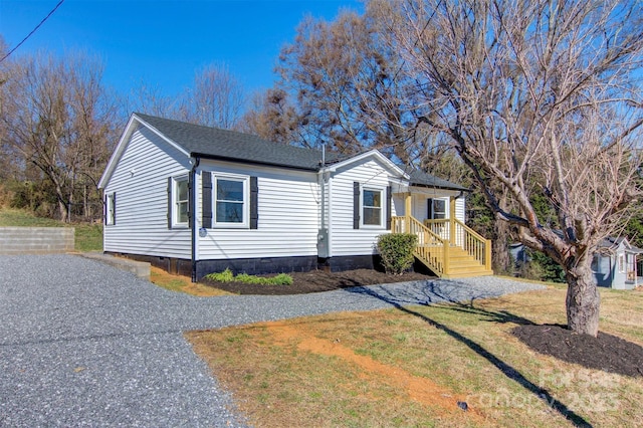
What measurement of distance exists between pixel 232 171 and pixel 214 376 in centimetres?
671

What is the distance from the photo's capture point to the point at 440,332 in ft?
18.4

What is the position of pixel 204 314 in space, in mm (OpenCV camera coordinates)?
(-1771, 1528, 6094)

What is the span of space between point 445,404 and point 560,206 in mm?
2924

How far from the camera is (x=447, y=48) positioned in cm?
540

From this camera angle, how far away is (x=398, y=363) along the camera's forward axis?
14.4ft

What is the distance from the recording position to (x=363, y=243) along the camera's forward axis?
12.1 m

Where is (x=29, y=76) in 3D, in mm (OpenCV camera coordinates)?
(-14255, -6698, 19672)

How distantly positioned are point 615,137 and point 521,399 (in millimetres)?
2967

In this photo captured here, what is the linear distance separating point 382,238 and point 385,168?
237 centimetres

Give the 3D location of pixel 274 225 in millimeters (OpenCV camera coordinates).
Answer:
(-1243, 307, 10719)

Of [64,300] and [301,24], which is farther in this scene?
[301,24]

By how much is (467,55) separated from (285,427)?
4736 millimetres

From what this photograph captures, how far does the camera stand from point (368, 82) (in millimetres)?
19547

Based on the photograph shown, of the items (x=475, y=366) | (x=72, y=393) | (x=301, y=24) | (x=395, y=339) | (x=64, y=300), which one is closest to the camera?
(x=72, y=393)

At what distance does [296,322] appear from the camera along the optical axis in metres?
6.04

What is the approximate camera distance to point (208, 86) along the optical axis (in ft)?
88.7

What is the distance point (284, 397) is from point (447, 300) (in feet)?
18.0

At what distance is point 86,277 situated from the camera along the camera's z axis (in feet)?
27.4

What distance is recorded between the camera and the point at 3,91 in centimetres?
1923

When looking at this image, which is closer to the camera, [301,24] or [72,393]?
[72,393]

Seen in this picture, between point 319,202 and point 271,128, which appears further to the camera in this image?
point 271,128

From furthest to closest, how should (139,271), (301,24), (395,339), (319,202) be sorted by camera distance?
(301,24) → (319,202) → (139,271) → (395,339)
